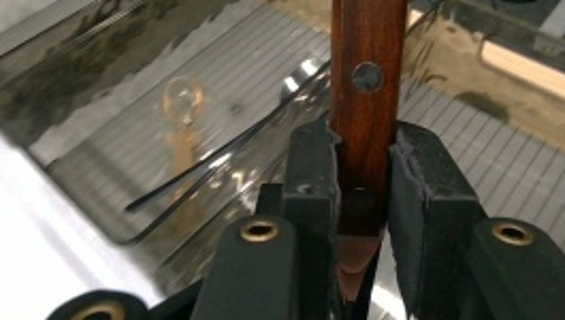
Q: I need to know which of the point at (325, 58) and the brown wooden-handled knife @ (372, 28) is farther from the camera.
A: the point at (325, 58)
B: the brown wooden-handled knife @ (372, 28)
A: A: the point at (325, 58)
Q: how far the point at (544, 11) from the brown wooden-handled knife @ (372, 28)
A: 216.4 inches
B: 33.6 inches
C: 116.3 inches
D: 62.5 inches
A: D: 62.5 inches
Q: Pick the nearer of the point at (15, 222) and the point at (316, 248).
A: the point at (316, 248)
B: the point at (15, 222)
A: A: the point at (316, 248)
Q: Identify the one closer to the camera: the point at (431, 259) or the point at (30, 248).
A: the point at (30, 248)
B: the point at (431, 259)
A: B: the point at (431, 259)
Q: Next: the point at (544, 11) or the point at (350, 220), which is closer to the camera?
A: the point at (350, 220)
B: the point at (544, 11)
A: A: the point at (350, 220)
